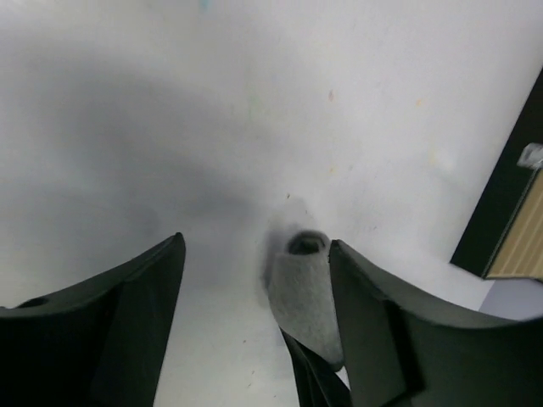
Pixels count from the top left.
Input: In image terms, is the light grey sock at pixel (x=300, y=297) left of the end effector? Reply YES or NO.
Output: NO
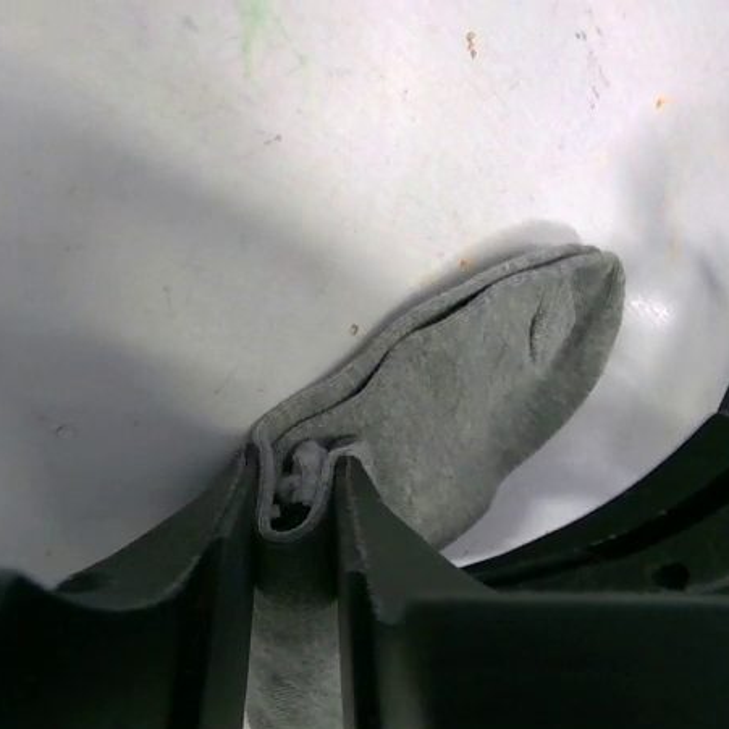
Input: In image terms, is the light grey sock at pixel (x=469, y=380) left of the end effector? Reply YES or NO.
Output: NO
